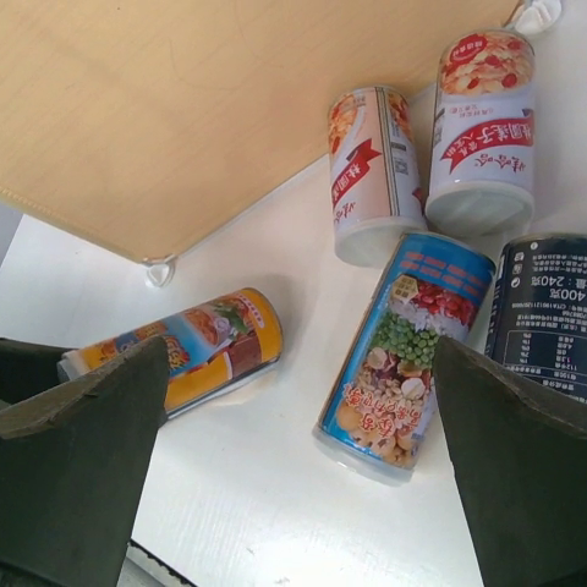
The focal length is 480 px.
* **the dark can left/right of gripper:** right
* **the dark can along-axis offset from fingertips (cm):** 5.0
